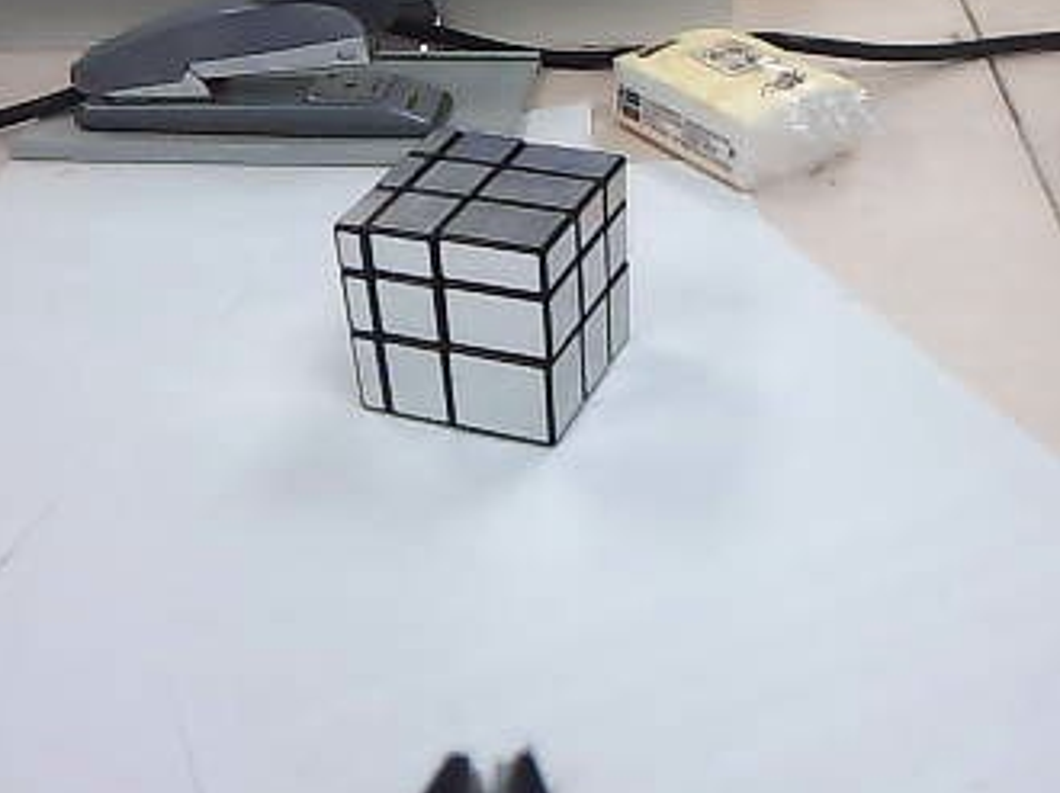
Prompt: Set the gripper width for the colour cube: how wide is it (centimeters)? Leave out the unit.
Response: 7.7

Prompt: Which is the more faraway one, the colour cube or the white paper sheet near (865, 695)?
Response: colour cube

